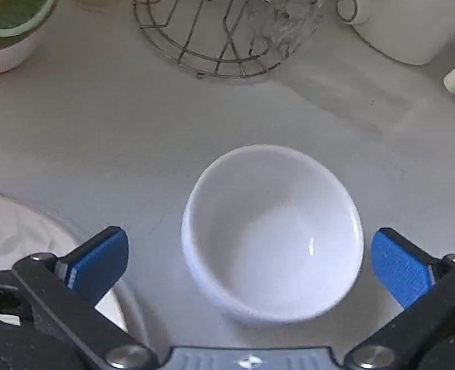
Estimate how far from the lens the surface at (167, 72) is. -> about 35.8 cm
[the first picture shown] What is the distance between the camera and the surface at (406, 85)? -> about 44.7 cm
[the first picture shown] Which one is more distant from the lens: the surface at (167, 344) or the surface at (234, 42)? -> the surface at (234, 42)
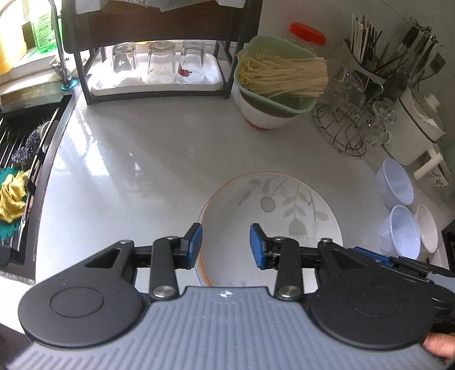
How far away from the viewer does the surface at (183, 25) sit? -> about 30.9 cm
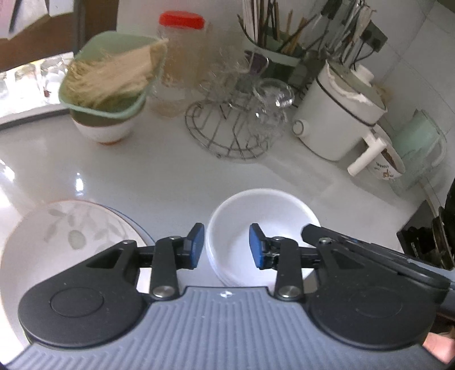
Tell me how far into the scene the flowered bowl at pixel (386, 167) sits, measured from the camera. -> about 44.0 cm
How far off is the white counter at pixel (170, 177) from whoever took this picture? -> about 29.6 cm
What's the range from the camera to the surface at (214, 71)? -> about 33.2 cm
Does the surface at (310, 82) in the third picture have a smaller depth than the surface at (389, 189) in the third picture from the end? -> no
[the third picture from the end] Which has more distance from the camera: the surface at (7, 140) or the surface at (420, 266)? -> the surface at (7, 140)
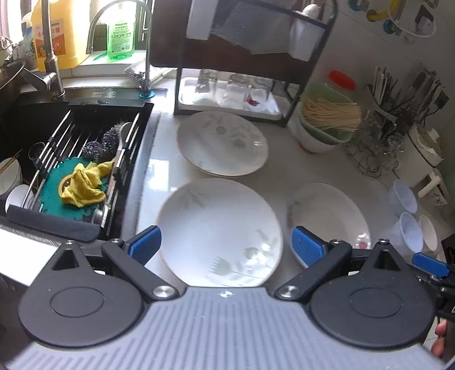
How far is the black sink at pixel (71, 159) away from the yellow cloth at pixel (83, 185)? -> about 11.9 cm
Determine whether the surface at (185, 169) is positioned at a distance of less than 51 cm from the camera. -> yes
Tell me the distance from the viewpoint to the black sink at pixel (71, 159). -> about 41.4 cm
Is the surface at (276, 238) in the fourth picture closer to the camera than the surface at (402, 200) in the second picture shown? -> yes
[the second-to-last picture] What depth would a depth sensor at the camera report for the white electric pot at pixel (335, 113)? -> about 36.4 cm
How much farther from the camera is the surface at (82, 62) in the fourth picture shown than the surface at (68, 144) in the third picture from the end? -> 19.9 cm
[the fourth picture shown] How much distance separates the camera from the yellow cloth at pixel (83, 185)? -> about 35.7 cm
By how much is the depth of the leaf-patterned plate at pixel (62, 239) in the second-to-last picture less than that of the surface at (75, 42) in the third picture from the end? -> 4.3 cm
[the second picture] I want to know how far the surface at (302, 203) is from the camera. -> about 28.2 cm
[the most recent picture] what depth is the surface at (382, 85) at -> about 48.3 cm
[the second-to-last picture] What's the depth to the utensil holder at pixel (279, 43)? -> about 40.0 cm
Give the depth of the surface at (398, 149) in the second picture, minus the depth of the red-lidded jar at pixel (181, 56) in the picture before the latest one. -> 12.2 cm
